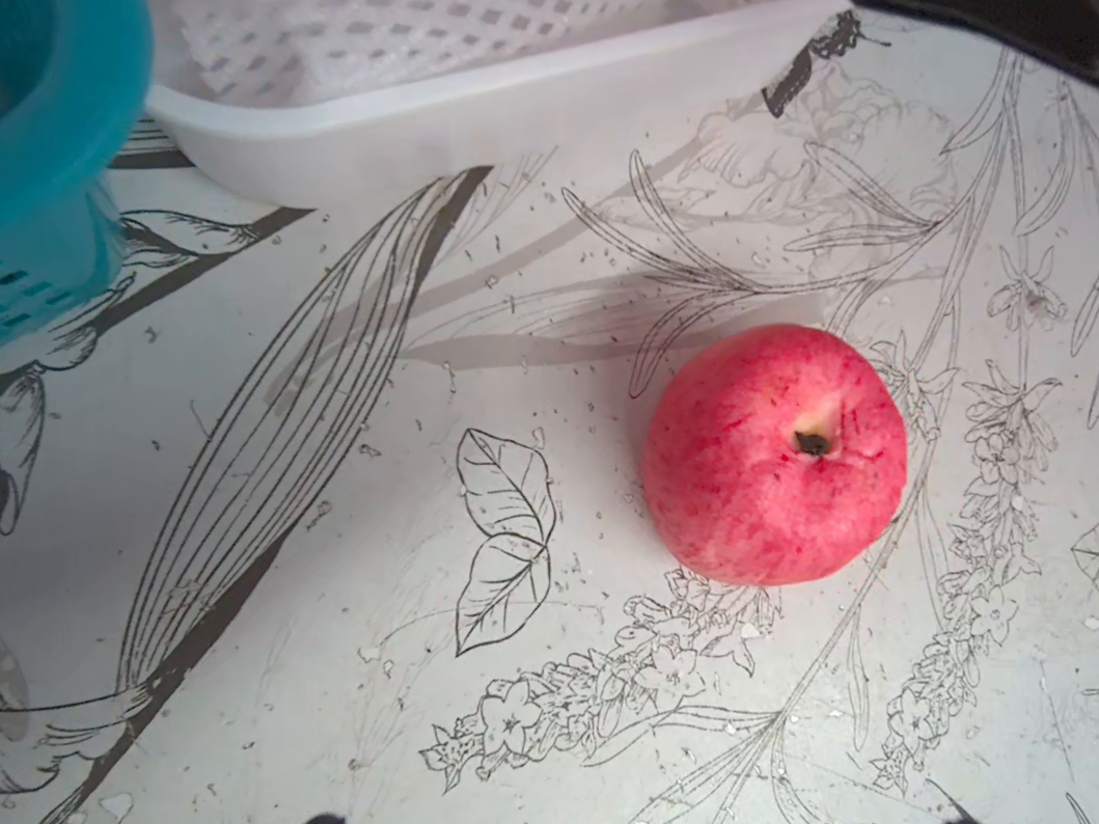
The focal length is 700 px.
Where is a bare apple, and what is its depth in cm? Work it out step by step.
Position in the image: (776, 457)
Opposite edges: (653, 519), (893, 399)
Apparent size = sqrt((893 - 653)^2 + (519 - 399)^2) = 268 px
True size: about 7.4 cm
Distance = focal length * true size / apparent size = 700 * 7.4 / 268 = 19.3 cm
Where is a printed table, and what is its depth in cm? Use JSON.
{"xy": [765, 716], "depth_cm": 23.9}
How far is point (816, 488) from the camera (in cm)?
18.0
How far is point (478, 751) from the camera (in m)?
0.214
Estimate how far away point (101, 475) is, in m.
0.196
